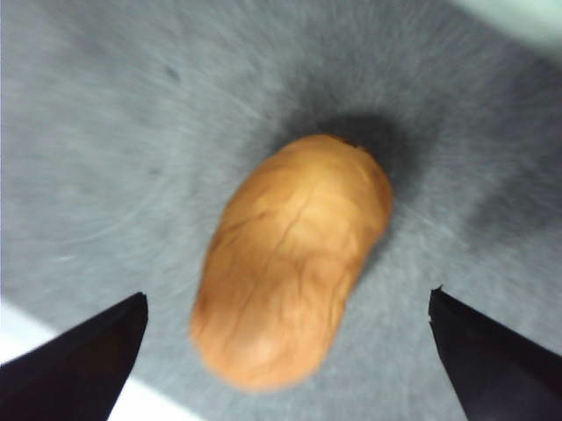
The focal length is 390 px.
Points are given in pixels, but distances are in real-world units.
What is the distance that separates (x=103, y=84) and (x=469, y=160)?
140 mm

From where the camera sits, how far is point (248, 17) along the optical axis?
0.139 metres

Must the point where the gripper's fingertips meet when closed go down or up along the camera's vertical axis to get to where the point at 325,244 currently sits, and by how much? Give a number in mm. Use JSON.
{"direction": "up", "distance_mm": 20}

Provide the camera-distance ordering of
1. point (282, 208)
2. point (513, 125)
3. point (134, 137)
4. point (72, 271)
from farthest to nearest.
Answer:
point (72, 271), point (134, 137), point (513, 125), point (282, 208)

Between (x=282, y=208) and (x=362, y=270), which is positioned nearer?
(x=282, y=208)

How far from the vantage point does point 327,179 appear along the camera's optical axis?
111mm

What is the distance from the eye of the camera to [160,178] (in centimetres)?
16.2

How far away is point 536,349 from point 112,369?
101mm

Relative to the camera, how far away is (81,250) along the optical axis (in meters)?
0.180

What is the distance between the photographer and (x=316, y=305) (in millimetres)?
113

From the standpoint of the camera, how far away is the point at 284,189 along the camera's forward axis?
11.2 centimetres

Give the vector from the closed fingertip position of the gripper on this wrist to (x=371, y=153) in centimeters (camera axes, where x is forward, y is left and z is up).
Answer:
(2.2, -3.0, 5.0)

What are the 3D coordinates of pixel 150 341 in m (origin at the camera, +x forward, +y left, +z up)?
(0.189, 0.065, -0.063)

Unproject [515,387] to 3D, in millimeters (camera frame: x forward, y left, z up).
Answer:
(82, -47, -37)

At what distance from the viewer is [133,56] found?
0.150 meters

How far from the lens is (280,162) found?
119 millimetres

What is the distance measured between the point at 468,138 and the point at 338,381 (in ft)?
0.383

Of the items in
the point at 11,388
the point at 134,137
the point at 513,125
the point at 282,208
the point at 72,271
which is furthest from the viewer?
the point at 72,271

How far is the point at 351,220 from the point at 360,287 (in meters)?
0.061

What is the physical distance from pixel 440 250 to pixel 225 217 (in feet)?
0.274

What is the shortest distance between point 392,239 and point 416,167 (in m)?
0.029

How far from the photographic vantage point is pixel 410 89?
13.7 cm

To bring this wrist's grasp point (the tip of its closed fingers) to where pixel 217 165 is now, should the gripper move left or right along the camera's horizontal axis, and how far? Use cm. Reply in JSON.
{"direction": "left", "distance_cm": 2.9}

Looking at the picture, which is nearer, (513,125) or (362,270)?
(513,125)

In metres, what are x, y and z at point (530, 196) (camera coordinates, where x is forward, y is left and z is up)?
(0.141, -0.086, 0.005)

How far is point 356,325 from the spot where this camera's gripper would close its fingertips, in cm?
5.6
